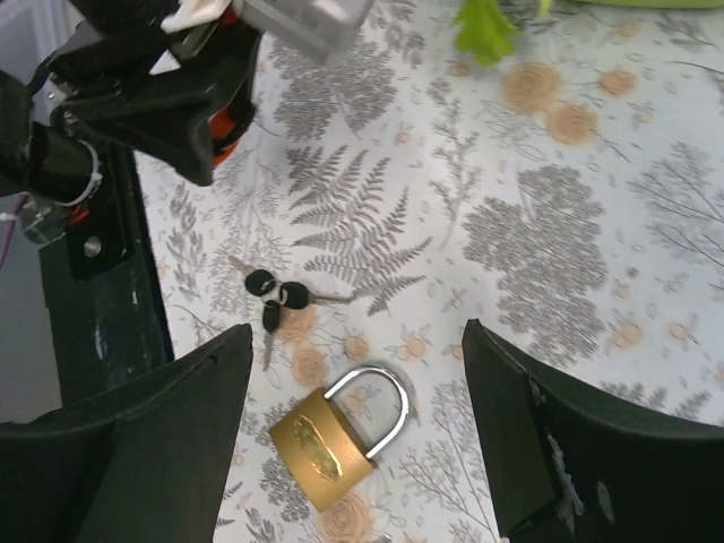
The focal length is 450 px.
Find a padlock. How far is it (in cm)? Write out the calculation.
Position in the image: (320, 447)
Endpoints: (292, 473), (402, 382)
Apparent size = √((402 - 292)² + (473 - 382)²) = 143 px
True size ≈ 9.7 cm
Depth = focal length × true size / apparent size = 450 × 9.7 / 143 = 30.5 cm
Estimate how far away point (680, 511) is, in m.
0.054
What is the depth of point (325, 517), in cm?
30.7
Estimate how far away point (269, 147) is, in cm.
37.3
